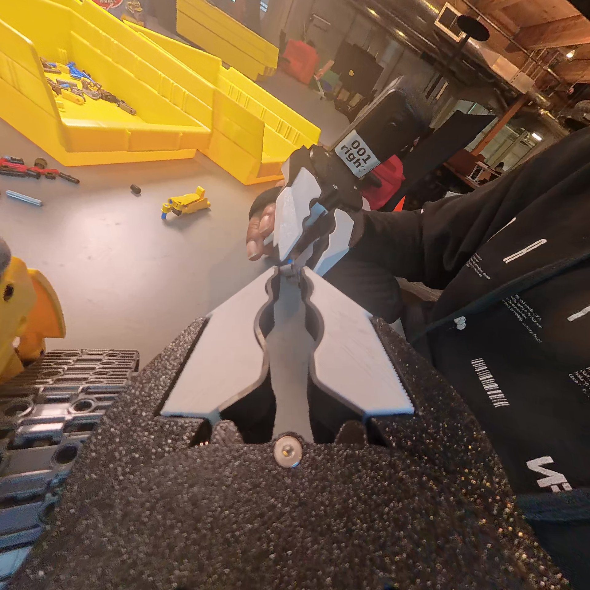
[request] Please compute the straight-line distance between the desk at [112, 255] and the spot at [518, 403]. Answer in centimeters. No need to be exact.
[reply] 36
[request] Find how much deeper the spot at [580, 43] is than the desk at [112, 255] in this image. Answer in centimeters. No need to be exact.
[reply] 342
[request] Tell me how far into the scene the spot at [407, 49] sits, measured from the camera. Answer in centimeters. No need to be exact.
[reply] 445
